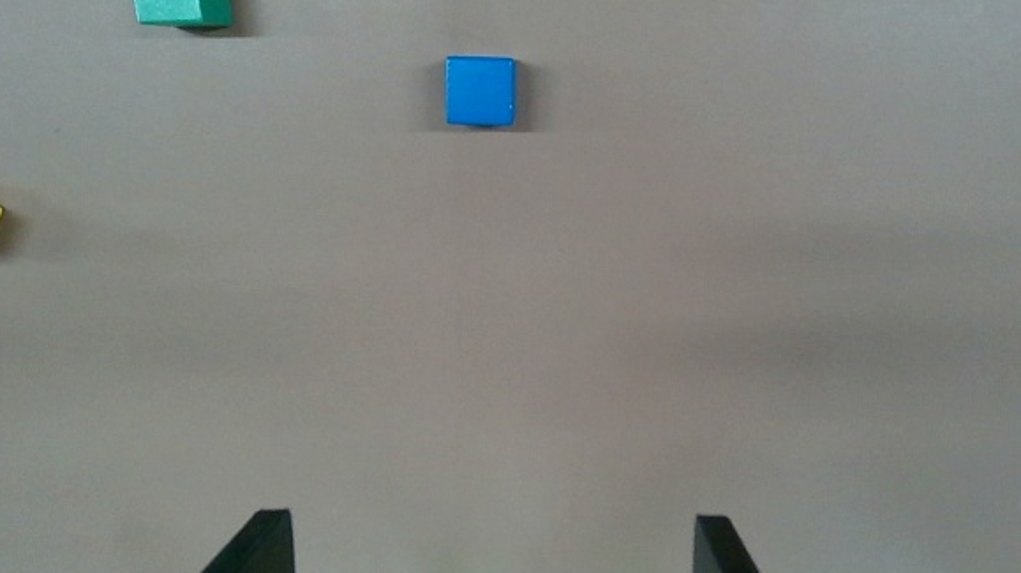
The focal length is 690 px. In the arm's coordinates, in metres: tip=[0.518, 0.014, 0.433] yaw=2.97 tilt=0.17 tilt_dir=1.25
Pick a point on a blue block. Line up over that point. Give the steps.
Blue block: pixel (480, 83)
Going straight down, the gripper lands at: (540, 209)
Error right in the picture: about -0.043 m
Error up in the picture: about 0.105 m
Picture right, in the arm's axes = (cos(yaw), sin(yaw)) = (cos(2.97), sin(2.97)) = (-0.985, 0.171)
Picture up, in the arm's axes = (-sin(yaw), cos(yaw)) = (-0.171, -0.985)
Move = error right * picture right + error up * picture up = -0.043 * (-0.985, 0.171) + 0.105 * (-0.171, -0.985) = (0.024, -0.111) m
Target = tip + move = (0.518, 0.014) + (0.024, -0.111) = (0.542, -0.097) m
Length of the move = sqrt(0.024^2 + (-0.111)^2) = 0.114 m
Lined up before moving (within 0.02 m)? 0.114 >= 0.02, so no
